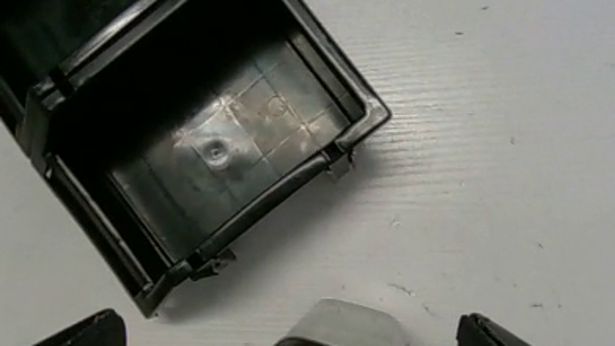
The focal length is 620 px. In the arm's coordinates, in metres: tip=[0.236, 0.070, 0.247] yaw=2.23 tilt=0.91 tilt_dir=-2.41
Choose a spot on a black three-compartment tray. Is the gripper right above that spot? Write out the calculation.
Black three-compartment tray: pixel (150, 58)
Going straight down, the gripper lands at: (343, 292)
Error right in the image ≈ -0.105 m
Error up in the image ≈ 0.129 m
Image right, in the arm's axes = (cos(yaw), sin(yaw)) = (cos(2.23), sin(2.23)) = (-0.612, 0.790)
Image up, in the arm's axes = (-sin(yaw), cos(yaw)) = (-0.790, -0.612)
Move = error right × image right + error up × image up = -0.105 × (-0.612, 0.790) + 0.129 × (-0.790, -0.612) = (-0.038, -0.162) m
Goal = tip + move = (0.236, 0.070) + (-0.038, -0.162) = (0.198, -0.092) m
Length of the move = √((-0.038)² + (-0.162)²) = 0.166 m
Lined up (within 0.02 m)? 0.166 ≥ 0.02, so no
